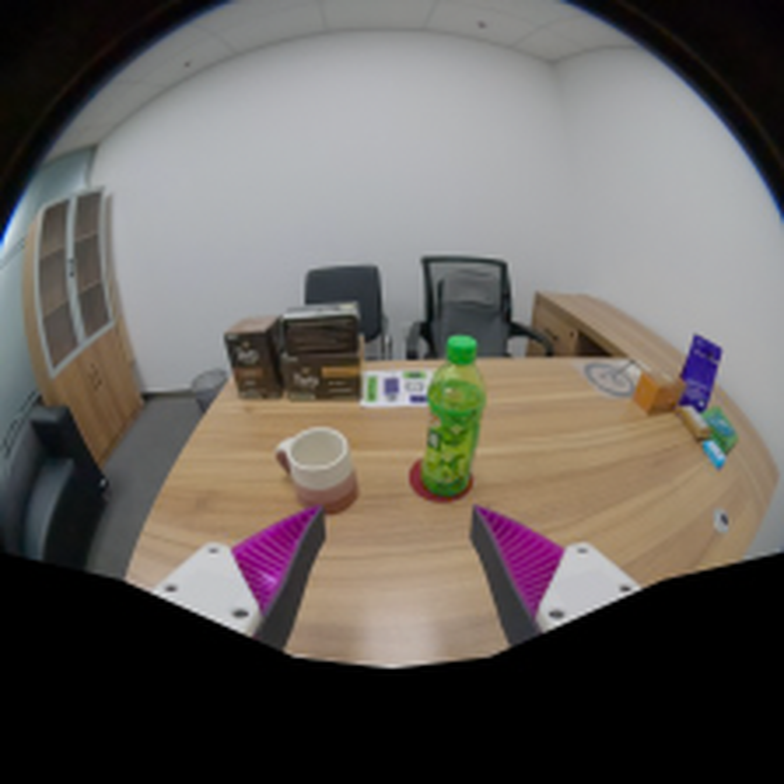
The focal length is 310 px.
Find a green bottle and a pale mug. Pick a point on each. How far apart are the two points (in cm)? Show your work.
Green bottle: at (453, 414), depth ≈ 30.9 cm
Pale mug: at (316, 456), depth ≈ 39.3 cm
Offset in the image plane ≈ 17.5 cm
Depth offset = 39.3 − 30.9 = 8.4 cm
Distance = √(offset in the image plane² + depth offset²) = √(17.5² + 8.4²) = 19.4 cm
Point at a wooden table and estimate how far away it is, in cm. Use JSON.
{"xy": [404, 561], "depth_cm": 30.2}
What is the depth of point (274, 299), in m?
1.690
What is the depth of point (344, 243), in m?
1.559
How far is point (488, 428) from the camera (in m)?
0.499
